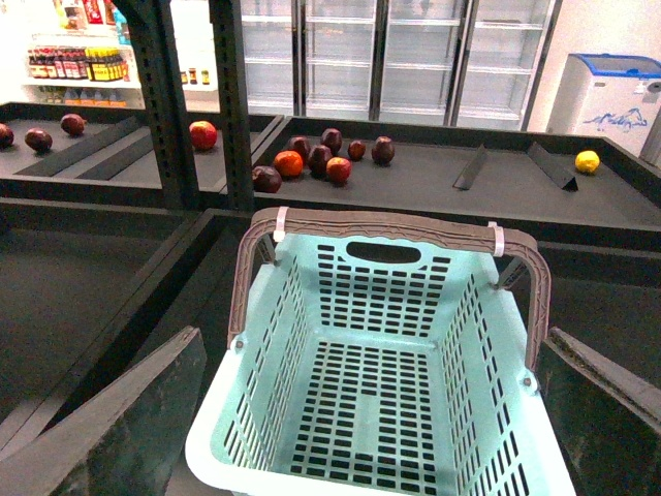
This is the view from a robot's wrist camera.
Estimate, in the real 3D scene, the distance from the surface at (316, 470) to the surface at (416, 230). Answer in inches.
Approximately 12.6 inches

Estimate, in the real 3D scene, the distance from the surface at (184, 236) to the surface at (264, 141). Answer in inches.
Approximately 24.2 inches

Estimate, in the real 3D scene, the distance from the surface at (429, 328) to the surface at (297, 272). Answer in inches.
Approximately 8.9 inches

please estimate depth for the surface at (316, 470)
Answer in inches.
Approximately 19.3 inches

